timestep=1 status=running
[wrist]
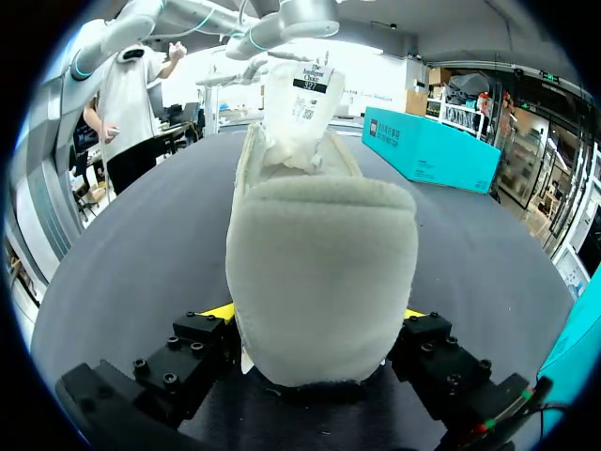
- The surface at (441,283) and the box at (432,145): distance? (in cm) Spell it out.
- Thirty centimetres.
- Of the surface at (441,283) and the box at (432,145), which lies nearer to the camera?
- The surface at (441,283).
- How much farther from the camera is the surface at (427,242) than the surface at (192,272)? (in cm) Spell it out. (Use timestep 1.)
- Six centimetres.
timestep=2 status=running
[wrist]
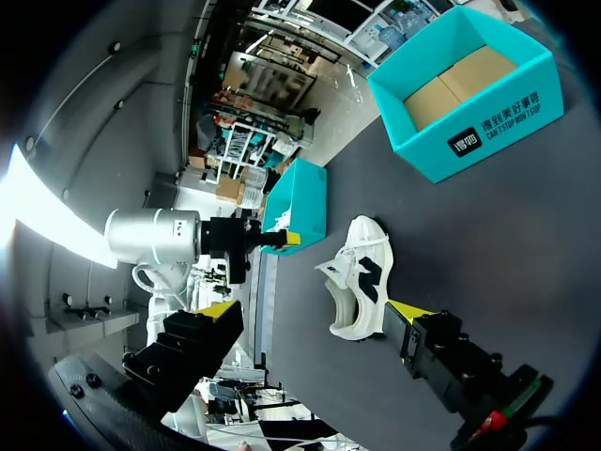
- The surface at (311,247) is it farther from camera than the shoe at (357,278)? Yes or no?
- Yes.
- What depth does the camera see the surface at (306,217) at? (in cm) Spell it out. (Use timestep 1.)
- Five centimetres.
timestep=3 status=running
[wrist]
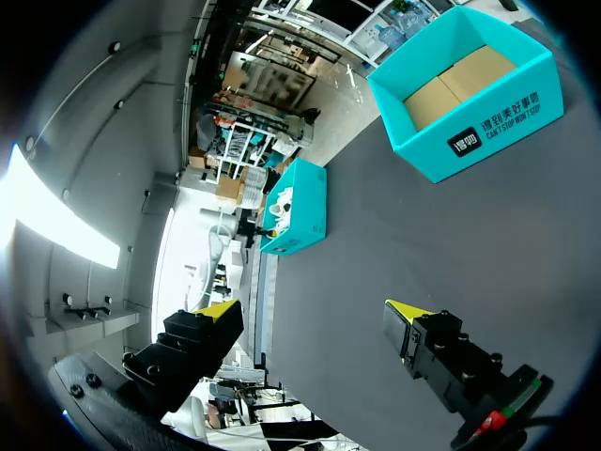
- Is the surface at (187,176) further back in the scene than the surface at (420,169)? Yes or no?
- Yes.
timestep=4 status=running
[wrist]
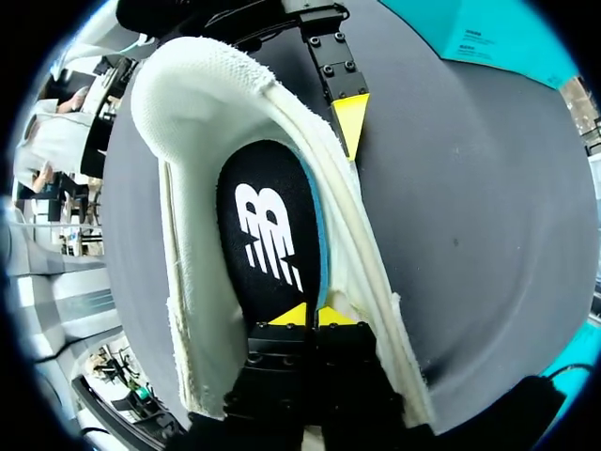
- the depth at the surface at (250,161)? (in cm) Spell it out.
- Ten centimetres.
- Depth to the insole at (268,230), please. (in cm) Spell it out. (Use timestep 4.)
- Eleven centimetres.
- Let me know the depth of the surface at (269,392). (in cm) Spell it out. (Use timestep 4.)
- Five centimetres.
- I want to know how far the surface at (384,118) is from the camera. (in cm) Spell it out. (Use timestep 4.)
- Twelve centimetres.
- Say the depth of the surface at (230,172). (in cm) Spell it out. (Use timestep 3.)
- Four hundred fifty-one centimetres.
